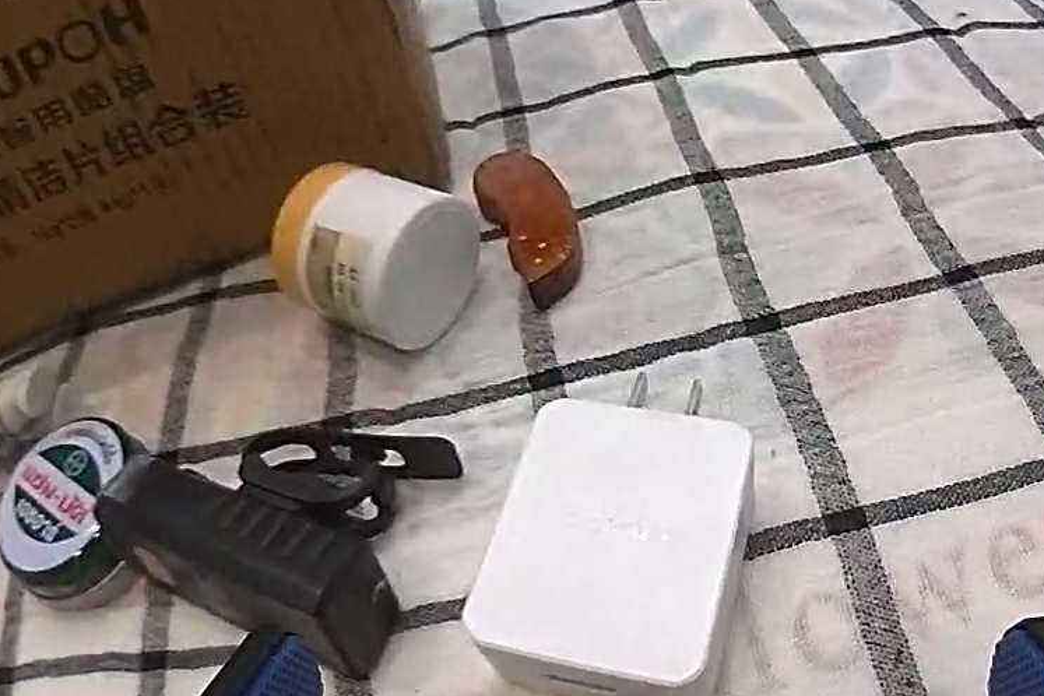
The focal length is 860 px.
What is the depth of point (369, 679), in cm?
16.2
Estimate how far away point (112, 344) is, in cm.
23.2
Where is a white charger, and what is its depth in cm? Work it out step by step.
Pixel: (612, 558)
Opposite edges: (500, 510), (738, 593)
Span in the image = √((738 - 500)² + (593 - 510)²) = 252 px
Real span ≈ 4.6 cm
Distance = focal length · real span / span in the image = 860 · 4.6 / 252 = 15.7 cm
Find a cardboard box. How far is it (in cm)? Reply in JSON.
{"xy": [81, 41], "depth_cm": 16.9}
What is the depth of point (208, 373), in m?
0.219
